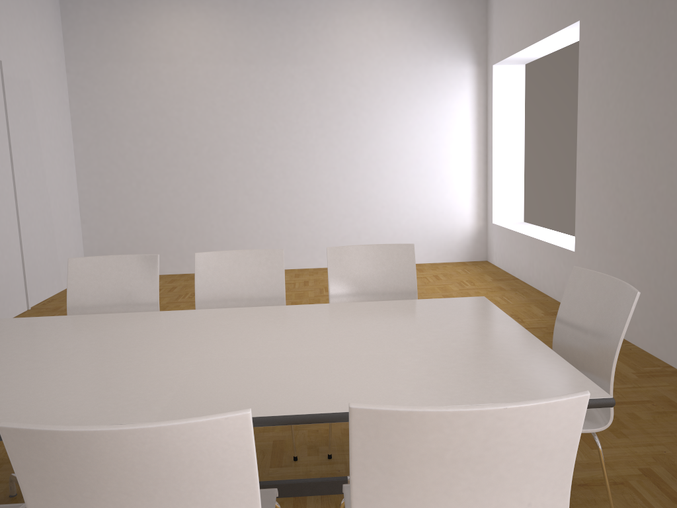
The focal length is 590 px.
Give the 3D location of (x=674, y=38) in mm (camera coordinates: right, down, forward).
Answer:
(2067, -1250, 3611)

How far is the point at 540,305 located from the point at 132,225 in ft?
16.3

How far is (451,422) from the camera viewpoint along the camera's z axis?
111 cm

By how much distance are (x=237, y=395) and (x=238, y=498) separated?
52 cm

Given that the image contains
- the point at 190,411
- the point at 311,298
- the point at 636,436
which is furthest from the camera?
the point at 311,298

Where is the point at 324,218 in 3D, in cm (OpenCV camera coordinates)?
(-18, -30, 752)

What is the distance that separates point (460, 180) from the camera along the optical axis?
24.7 ft

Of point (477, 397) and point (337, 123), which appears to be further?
point (337, 123)

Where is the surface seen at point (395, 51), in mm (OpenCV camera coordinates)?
(702, -2356, 7280)

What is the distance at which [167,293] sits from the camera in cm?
643

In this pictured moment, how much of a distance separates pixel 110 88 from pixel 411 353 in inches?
252

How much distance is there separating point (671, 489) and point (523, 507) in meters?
1.60

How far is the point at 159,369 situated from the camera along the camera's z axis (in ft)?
6.40

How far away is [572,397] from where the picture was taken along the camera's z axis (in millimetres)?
1131

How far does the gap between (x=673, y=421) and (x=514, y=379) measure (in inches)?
71.2

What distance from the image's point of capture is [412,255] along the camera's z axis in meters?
3.15

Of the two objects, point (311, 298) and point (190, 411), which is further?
point (311, 298)

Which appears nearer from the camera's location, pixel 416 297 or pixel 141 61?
pixel 416 297

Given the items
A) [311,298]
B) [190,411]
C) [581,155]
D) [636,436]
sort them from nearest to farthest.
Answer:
[190,411] → [636,436] → [581,155] → [311,298]

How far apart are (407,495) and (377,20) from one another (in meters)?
6.84

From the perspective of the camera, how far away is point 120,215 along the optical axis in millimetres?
7394

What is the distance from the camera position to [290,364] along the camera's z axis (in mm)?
1950

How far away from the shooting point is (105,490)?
1148 mm
